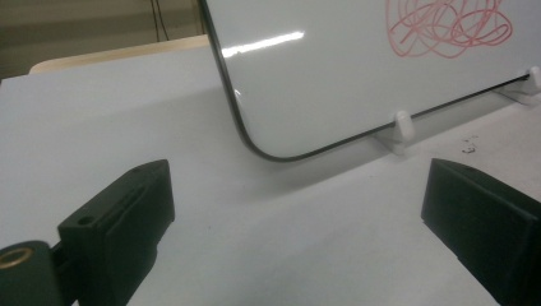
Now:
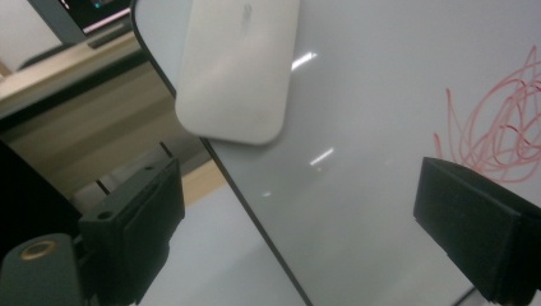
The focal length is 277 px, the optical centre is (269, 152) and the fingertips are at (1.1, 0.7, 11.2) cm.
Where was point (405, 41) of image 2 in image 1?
out of view
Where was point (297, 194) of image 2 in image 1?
out of view
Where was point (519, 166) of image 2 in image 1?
[450, 45]
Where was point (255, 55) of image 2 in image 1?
out of view
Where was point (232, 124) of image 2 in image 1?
out of view
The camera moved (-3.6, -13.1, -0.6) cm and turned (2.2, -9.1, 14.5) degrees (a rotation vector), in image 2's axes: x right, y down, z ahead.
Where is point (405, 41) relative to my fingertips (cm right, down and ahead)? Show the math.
Match in image 1: out of view, so can't triangulate
Depth ≈ 20.6 cm
Right of the camera = (x - centre x) · depth / focal length = (405 - 269) · 20.6 / 277 = 10.1 cm
Down from the camera = (y - centre y) · depth / focal length = (41 - 152) · 20.6 / 277 = -8.3 cm
Offset = (right, down, depth) - fingertips = (10.1, -8.3, 20.6) - (1.1, 0.7, 11.2) = (9.0, -9.0, 9.4) cm
Would the fingertips close on that exact spot? no
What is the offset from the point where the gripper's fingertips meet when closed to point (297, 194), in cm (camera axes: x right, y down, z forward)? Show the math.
Match in image 1: out of view, so can't triangulate
Depth ≈ 18.1 cm
Right of the camera = (x - centre x) · depth / focal length = (297 - 269) · 18.1 / 277 = 1.8 cm
Down from the camera = (y - centre y) · depth / focal length = (194 - 152) · 18.1 / 277 = 2.7 cm
Offset = (right, down, depth) - fingertips = (1.8, 2.7, 18.1) - (1.1, 0.7, 11.2) = (0.7, 2.0, 6.9) cm
Would the fingertips close on that exact spot? no
